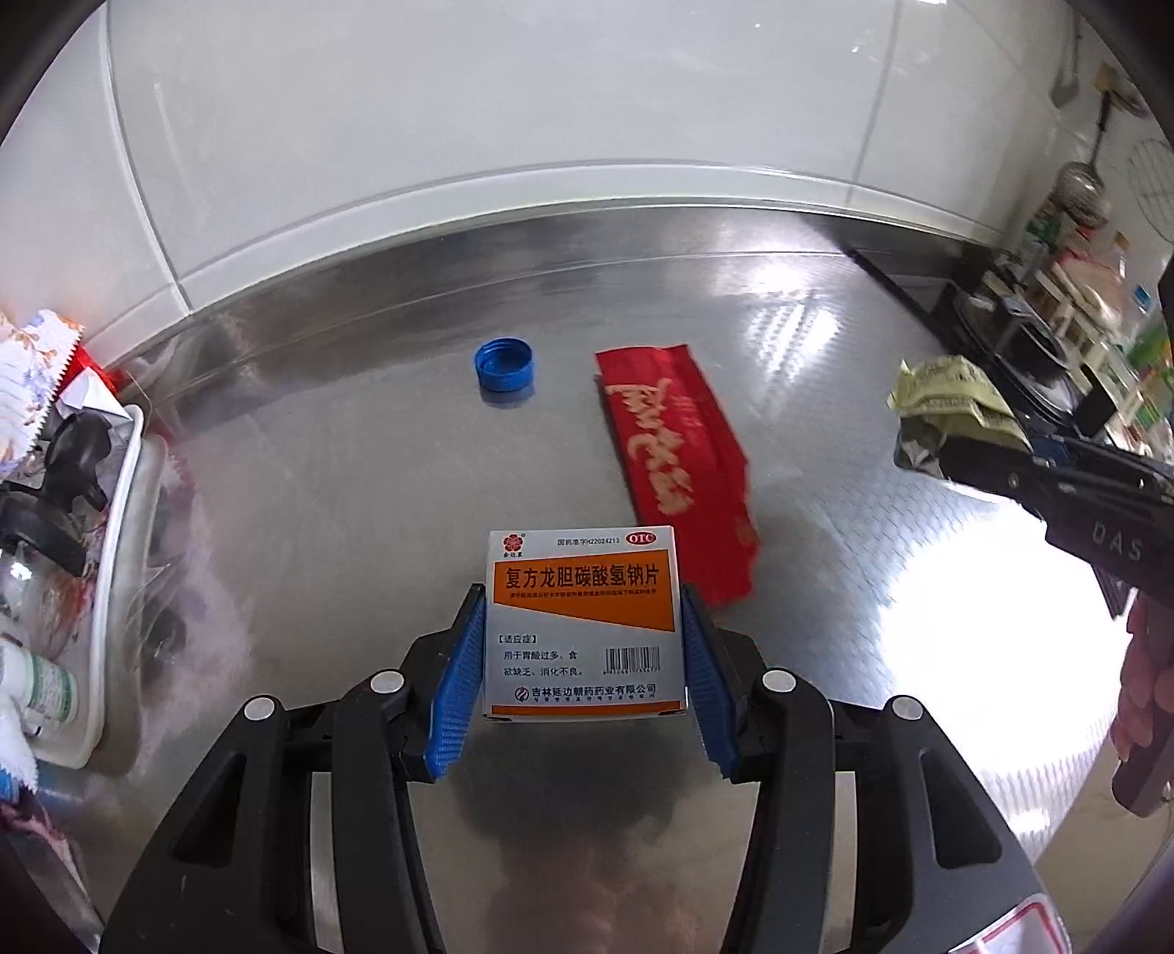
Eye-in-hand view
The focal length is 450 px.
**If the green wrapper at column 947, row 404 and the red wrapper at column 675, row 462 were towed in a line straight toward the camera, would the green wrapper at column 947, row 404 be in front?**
yes

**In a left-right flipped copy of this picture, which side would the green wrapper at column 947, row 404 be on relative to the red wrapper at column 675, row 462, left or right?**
left

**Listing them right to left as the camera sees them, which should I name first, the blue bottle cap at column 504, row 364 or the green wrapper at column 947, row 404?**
the green wrapper

